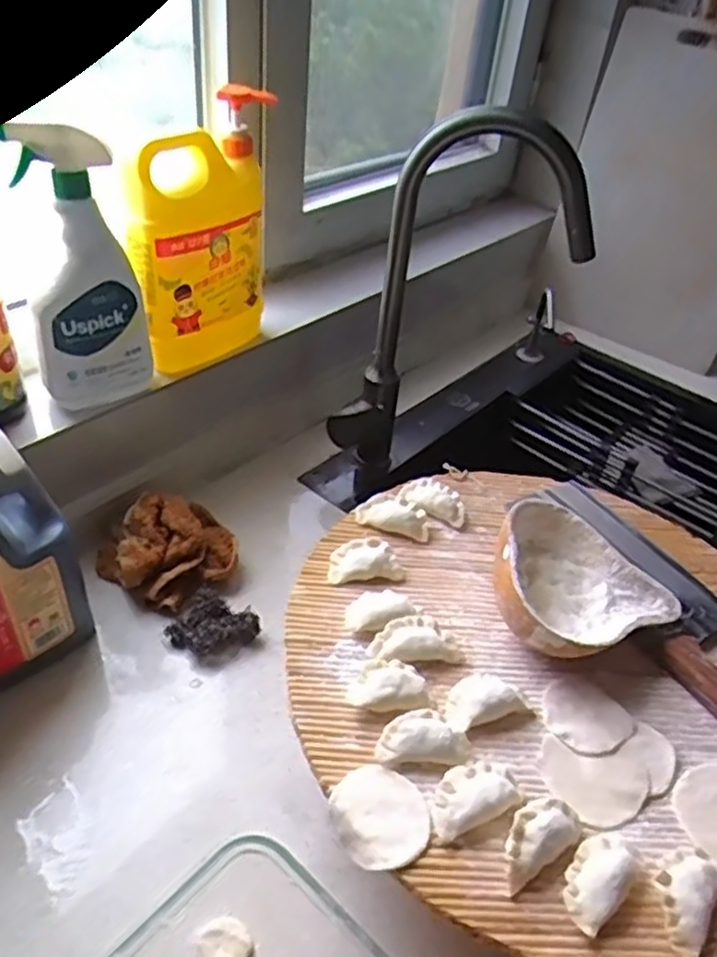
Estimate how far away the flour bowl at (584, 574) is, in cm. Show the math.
Edges: (513, 503), (663, 625)
Real size ≈ 14.5 cm
Size in pixels = √((663 - 513)² + (625 - 503)²) = 193 px
Focal length ≈ 710 px
Distance from the camera = focal length × real size / size in pixels = 710 × 14.5 / 193 = 53.3 cm
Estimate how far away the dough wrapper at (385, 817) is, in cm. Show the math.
Edges: (379, 765), (379, 871)
Real size ≈ 6.4 cm
Size in pixels = 871 - 765 = 106 px
Distance from the camera = focal length × real size / size in pixels = 710 × 6.4 / 106 = 42.9 cm
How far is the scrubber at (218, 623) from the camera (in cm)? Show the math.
Edges: (180, 612), (249, 645)
Real size ≈ 7.0 cm
Size in pixels = √((249 - 180)² + (645 - 612)²) = 76 px
Distance from the camera = focal length × real size / size in pixels = 710 × 7.0 / 76 = 65.4 cm
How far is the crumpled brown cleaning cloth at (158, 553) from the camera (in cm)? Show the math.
Edges: (127, 510), (228, 580)
Real size ≈ 12.1 cm
Size in pixels = √((228 - 127)² + (580 - 510)²) = 123 px
Distance from the camera = focal length × real size / size in pixels = 710 × 12.1 / 123 = 69.8 cm
